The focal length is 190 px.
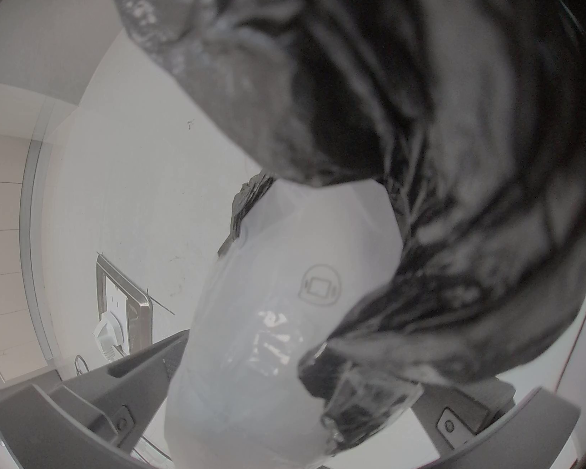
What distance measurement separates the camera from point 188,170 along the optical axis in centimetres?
13.5

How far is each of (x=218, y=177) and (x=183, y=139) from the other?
0.058 m

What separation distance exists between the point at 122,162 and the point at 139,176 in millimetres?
52

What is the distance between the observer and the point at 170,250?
139 millimetres

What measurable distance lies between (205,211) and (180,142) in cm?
7.2

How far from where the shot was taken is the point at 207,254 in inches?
5.10

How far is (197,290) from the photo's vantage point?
131 millimetres

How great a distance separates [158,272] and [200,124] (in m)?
0.138

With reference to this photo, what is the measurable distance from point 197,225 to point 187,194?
28mm

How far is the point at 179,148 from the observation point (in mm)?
136

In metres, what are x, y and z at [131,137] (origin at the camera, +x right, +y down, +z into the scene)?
(-0.185, -0.117, 0.154)

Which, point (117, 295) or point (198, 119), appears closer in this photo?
point (198, 119)

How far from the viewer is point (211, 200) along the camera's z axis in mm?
130

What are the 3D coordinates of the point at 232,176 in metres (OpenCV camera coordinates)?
(-0.043, -0.042, 0.126)

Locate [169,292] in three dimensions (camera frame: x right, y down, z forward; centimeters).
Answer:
(-10.9, 5.1, 13.9)

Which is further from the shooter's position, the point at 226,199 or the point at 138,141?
the point at 138,141

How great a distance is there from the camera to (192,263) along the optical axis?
0.438ft

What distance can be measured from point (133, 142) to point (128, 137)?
2.0cm

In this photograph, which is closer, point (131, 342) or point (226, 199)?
point (226, 199)

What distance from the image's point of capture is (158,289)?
0.468 ft

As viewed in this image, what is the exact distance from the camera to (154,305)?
144mm
